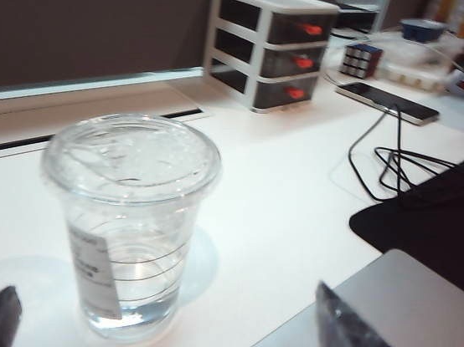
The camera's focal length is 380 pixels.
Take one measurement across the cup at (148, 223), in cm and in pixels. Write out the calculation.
Actual size ≈ 14.0 cm
Edge pixels: (117, 113), (174, 312)
Size in pixels = √((174 − 117)² + (312 − 113)²) = 207 px
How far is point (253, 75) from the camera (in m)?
0.572
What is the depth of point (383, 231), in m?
0.356
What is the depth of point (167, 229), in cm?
19.6
